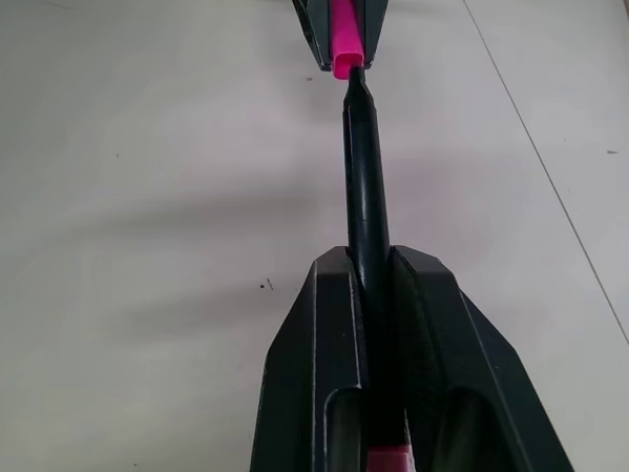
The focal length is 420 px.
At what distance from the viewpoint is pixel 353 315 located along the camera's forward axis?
6.7 cm

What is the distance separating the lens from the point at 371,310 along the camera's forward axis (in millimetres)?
82

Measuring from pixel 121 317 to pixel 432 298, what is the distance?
14.0 centimetres

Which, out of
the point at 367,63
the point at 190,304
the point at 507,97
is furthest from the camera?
the point at 507,97

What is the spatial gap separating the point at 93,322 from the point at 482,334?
152mm

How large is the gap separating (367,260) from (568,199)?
0.795ft

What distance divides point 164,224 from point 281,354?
13.9 cm

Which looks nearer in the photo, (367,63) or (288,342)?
(288,342)

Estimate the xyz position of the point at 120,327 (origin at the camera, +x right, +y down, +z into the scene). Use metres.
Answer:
(-0.078, 0.037, 0.165)

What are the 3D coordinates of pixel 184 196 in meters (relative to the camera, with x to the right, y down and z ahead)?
(-0.061, -0.019, 0.194)

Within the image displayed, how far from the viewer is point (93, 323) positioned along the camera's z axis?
0.533 feet

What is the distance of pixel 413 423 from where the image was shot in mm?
69

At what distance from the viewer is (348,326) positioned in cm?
6.5

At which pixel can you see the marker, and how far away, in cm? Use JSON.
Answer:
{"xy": [364, 184], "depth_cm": 9.7}

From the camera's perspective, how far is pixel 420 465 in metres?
0.066

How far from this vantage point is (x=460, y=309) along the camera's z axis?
2.66 inches

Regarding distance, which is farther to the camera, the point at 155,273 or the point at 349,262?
the point at 155,273

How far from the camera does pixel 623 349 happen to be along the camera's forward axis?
0.230 metres
